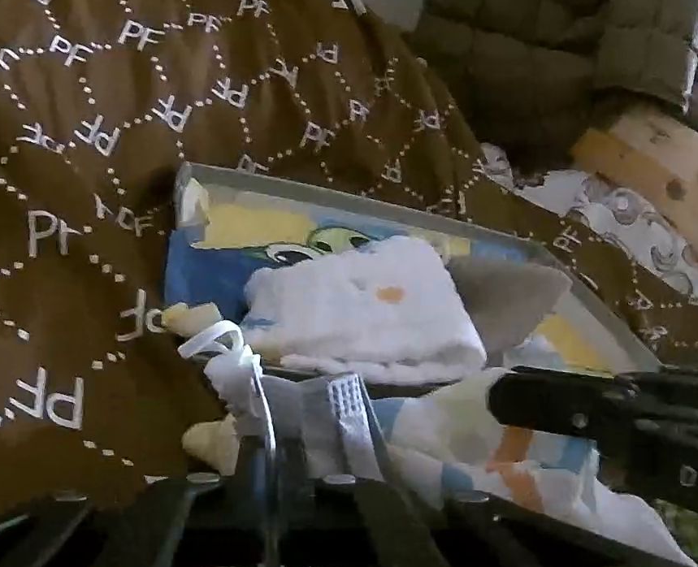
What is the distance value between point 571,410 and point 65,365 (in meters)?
0.202

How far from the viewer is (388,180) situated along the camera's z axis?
0.621 metres

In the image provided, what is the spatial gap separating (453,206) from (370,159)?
3.77 inches

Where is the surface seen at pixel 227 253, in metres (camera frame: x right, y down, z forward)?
(-0.086, -0.022, 0.425)

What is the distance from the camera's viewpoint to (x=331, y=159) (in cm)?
58.0

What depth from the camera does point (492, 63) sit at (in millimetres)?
824

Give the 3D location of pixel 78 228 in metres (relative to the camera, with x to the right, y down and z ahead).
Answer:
(-0.145, -0.031, 0.304)

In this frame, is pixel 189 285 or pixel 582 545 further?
pixel 189 285

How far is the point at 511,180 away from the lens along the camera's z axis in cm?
73.9

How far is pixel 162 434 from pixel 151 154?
27.1 centimetres

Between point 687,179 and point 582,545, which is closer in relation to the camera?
point 582,545

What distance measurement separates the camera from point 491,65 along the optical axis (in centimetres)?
82.3

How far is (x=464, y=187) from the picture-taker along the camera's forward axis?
0.618 m

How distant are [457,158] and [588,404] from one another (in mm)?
476

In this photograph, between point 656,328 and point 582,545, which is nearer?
point 582,545

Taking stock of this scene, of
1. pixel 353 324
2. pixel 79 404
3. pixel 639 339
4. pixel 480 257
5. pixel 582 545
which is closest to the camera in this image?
pixel 582 545

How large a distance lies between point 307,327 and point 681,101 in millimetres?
644

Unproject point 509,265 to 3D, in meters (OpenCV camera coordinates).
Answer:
(0.097, -0.011, 0.357)

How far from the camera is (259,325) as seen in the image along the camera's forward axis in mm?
302

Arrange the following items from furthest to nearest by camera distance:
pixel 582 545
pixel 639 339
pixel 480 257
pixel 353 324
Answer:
pixel 639 339 > pixel 480 257 > pixel 353 324 > pixel 582 545

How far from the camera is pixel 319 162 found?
1.889ft

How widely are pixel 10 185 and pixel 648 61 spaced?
29.04 inches

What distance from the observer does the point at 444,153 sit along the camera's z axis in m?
0.622
